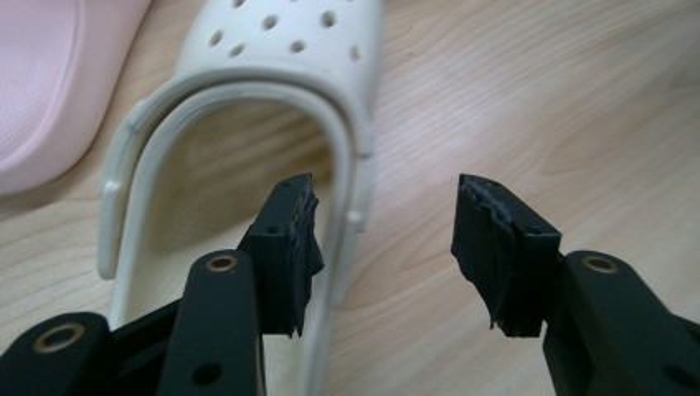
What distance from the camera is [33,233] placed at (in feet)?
0.59

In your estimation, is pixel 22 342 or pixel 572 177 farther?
pixel 572 177

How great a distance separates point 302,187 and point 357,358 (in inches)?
4.57

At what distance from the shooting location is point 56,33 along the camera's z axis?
0.21 metres

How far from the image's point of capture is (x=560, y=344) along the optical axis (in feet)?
0.23

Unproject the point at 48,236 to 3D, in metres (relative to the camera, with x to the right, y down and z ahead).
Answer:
(-0.153, 0.020, 0.180)

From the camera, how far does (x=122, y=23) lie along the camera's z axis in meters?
0.21

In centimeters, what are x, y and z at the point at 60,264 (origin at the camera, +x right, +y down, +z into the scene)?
(-14.5, 3.3, 17.7)

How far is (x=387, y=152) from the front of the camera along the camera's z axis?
0.698 ft

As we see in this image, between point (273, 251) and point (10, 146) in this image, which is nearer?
point (273, 251)

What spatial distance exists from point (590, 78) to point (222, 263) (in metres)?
0.27

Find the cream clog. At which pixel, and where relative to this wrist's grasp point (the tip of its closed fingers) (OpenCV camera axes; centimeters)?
[248, 91], offset (-4.9, -4.3, 2.7)

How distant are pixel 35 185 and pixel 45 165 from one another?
12 mm

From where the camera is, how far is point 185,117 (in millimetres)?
142

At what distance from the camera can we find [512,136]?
0.23 metres

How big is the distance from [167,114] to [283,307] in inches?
4.03

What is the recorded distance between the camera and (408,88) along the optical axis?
0.747 ft

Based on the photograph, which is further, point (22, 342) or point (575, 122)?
point (575, 122)
